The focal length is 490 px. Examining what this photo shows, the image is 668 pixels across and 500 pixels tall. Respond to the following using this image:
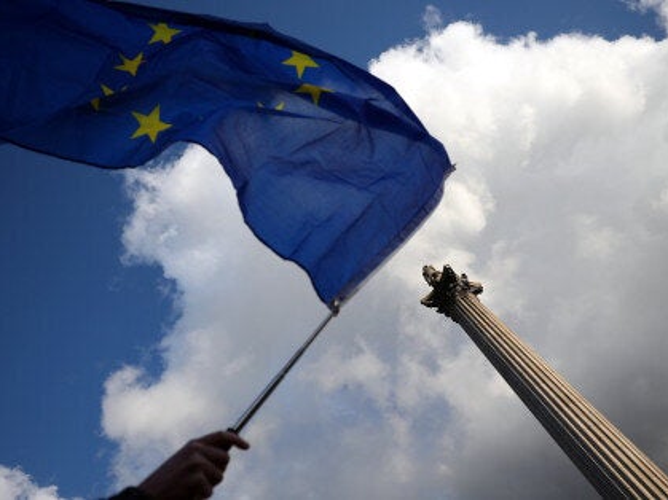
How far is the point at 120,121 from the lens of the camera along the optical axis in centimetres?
719

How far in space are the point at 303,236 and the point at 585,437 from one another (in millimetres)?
9279

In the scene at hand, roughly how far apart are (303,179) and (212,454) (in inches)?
205

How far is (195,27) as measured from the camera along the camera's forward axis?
7238 millimetres

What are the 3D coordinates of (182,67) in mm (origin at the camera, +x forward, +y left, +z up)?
(7410, 2233, 2704)

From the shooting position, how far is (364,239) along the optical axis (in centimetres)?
694

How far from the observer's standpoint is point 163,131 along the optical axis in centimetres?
731

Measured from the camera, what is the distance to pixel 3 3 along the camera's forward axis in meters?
6.53

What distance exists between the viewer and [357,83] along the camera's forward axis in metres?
7.41

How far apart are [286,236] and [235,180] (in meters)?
1.10

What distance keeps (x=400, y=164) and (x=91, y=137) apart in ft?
14.4

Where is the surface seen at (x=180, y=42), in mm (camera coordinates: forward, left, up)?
(7280, 2217, 3026)

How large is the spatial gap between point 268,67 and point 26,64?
320 cm

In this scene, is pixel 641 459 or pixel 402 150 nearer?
pixel 402 150

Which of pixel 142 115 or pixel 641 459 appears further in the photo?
pixel 641 459

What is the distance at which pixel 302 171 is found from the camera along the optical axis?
729 cm

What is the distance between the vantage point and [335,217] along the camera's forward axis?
7065 mm

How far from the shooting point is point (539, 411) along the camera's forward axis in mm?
13020

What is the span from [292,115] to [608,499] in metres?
10.6

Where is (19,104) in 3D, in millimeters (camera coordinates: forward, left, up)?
(6686, 4119, 1921)

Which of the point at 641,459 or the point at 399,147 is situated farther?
the point at 641,459
